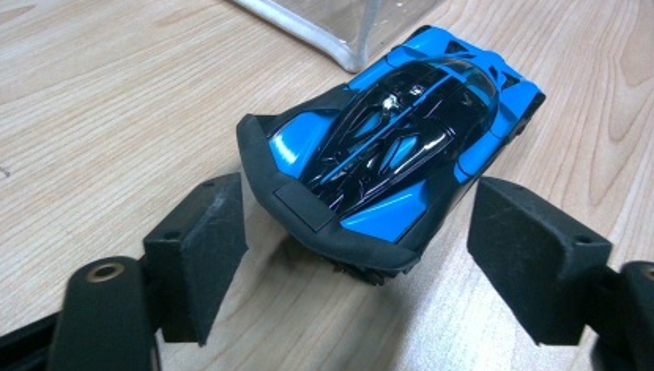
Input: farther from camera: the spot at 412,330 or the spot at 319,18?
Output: I think the spot at 319,18.
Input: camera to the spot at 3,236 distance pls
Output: Roughly 11 cm.
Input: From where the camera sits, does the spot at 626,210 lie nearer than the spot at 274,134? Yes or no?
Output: No
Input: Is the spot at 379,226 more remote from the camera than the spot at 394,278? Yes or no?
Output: No
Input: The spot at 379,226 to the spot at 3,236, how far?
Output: Somewhere around 13 cm.
